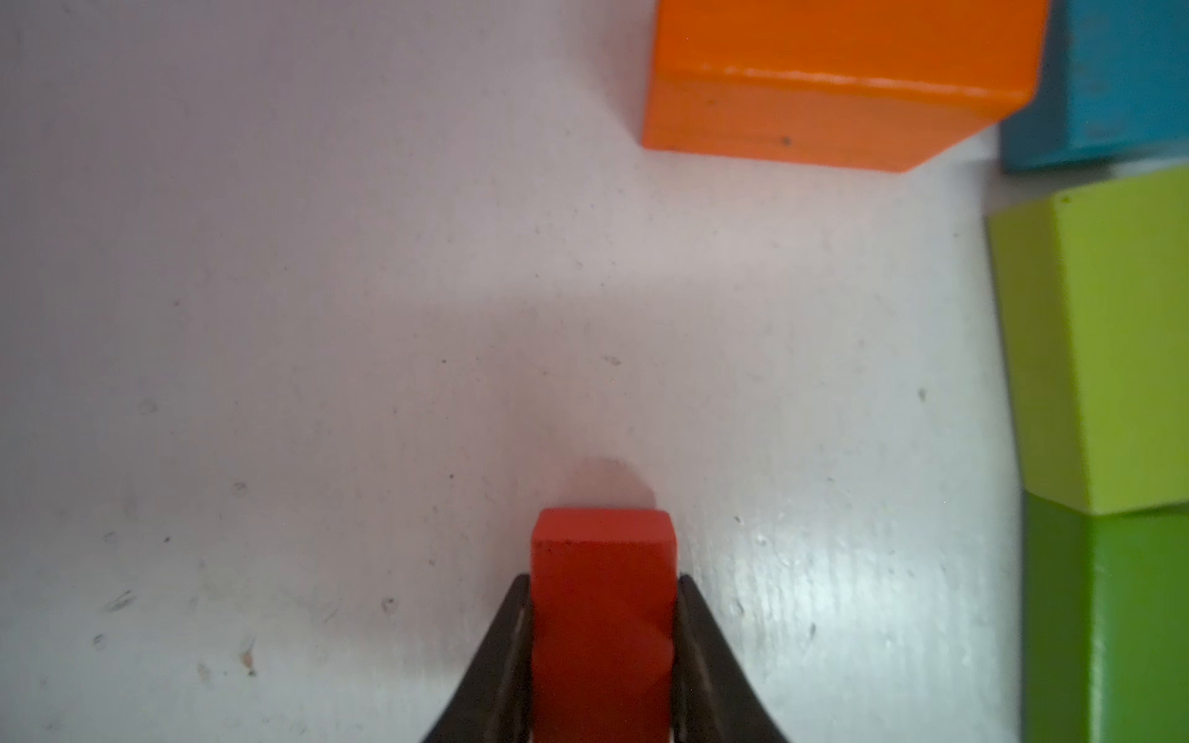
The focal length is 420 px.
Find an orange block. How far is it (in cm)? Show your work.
Position in the image: (856, 83)
Endpoints: (651, 85), (1035, 85)
Size in the image = 1035 - 651 = 384 px
True size: about 5.9 cm
Depth = focal length * true size / size in the image = 420 * 5.9 / 384 = 6.5 cm
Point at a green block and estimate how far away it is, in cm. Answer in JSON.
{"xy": [1059, 238], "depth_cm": 7.9}
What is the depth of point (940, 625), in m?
0.098
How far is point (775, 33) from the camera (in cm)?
6.4
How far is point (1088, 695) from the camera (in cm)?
8.5
